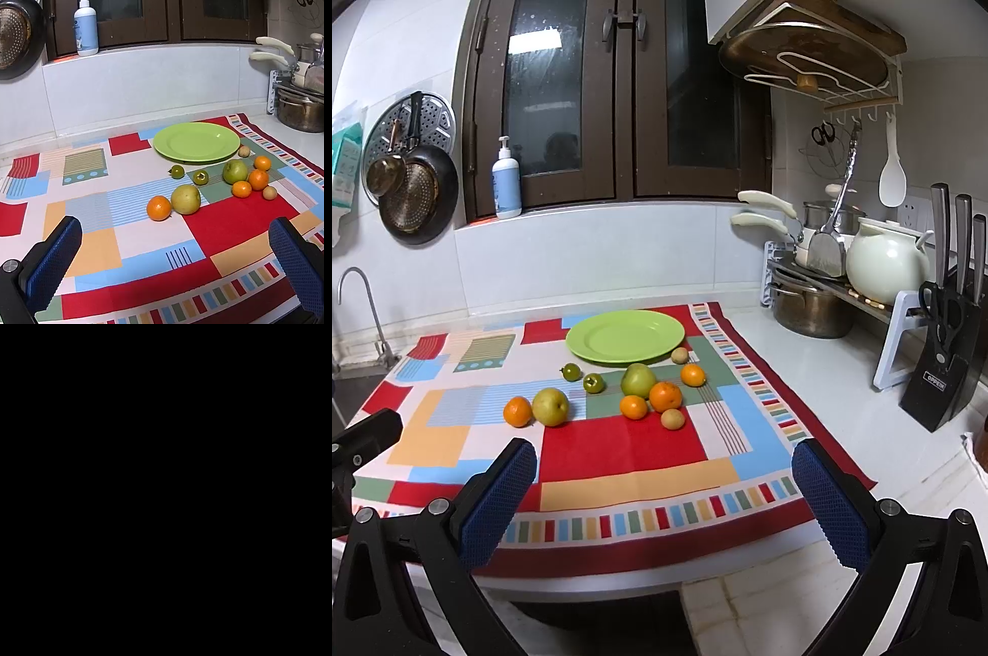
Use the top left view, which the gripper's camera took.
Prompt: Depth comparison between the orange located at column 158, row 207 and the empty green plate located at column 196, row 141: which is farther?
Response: empty green plate

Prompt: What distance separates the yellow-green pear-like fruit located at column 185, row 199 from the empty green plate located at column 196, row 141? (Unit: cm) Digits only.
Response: 26.7

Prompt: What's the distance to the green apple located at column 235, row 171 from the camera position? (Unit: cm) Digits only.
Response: 41.2

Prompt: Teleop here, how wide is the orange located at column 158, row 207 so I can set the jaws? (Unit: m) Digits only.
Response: 0.041

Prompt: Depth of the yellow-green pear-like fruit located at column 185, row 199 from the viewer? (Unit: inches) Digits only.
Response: 13.7

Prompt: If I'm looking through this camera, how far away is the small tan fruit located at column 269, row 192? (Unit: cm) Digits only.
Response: 37.6

